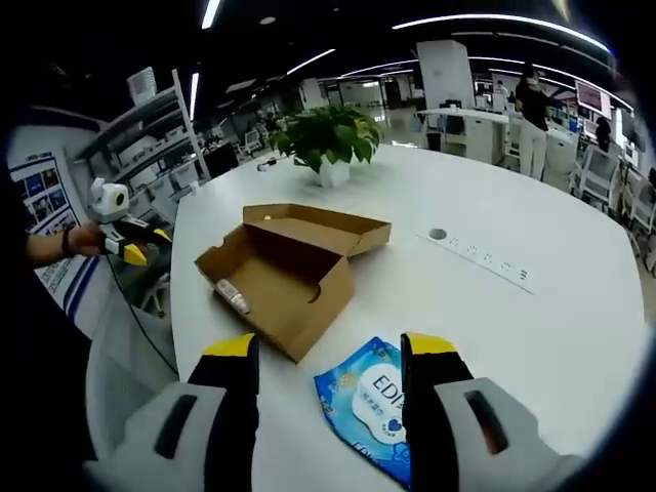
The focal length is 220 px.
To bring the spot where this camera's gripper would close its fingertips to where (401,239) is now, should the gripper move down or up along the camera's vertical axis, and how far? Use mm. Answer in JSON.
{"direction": "up", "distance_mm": 62}

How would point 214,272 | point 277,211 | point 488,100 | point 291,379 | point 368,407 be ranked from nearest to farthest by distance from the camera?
point 368,407 → point 291,379 → point 214,272 → point 277,211 → point 488,100

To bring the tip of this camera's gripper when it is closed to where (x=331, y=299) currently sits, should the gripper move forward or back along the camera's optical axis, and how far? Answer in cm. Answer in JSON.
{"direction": "forward", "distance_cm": 18.0}

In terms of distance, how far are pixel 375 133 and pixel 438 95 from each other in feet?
16.61

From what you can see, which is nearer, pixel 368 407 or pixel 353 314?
pixel 368 407

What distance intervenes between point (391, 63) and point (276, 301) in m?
6.39

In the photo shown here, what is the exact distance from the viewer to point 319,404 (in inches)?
8.84

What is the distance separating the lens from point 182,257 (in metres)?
0.62

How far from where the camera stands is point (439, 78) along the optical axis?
3.52m

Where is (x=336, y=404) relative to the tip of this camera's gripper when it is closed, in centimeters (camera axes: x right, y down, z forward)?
(-0.3, 13.1, 6.9)

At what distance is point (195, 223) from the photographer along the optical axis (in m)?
0.83

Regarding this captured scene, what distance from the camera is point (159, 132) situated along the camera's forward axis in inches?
102.31

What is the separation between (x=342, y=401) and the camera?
198 mm

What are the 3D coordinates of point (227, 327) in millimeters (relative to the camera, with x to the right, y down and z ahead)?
(-195, 163, 357)

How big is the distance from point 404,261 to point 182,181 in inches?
94.12

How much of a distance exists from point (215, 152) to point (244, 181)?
1805 millimetres

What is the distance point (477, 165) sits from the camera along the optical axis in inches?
27.09

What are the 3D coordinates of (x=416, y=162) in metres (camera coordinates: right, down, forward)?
(0.362, -0.330, 0.801)

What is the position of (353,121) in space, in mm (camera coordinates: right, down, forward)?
(76, -384, 610)

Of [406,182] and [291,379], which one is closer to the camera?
[291,379]

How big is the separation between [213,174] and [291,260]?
8.393ft

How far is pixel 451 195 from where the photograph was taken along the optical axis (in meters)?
0.55

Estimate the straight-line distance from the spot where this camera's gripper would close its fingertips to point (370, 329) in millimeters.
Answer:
198

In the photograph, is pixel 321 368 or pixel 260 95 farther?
pixel 260 95

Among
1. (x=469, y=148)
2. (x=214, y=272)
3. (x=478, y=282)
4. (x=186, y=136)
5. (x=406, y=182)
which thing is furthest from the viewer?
(x=469, y=148)

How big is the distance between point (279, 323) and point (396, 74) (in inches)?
249.24

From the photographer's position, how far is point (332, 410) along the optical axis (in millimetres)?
192
